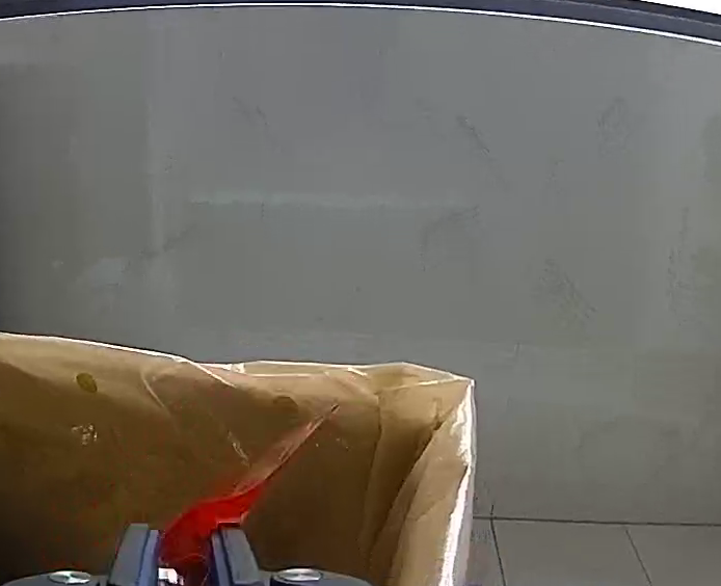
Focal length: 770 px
Question: Check whether the distance from the camera to the surface at column 661, row 96 exceeds 0.8 m.
a. Yes
b. No
Answer: a. Yes

Question: The surface at column 229, row 486 is how far from the camera?
a. 0.29 m
b. 0.04 m
c. 0.08 m
d. 0.15 m
Answer: a. 0.29 m

Question: Find the real distance, not the image one, between the surface at column 536, row 517 and the surface at column 317, row 133.
a. 8.95 m
b. 1.91 m
c. 0.89 m
d. 4.14 m
Answer: c. 0.89 m

Question: Say how far the surface at column 216, row 106 is from the surface at column 229, row 486.
a. 1.16 m
b. 1.79 m
Answer: a. 1.16 m

Question: What is the distance between the camera and the surface at column 317, row 133?
a. 1.36 m
b. 0.41 m
c. 0.61 m
d. 0.91 m
Answer: a. 1.36 m

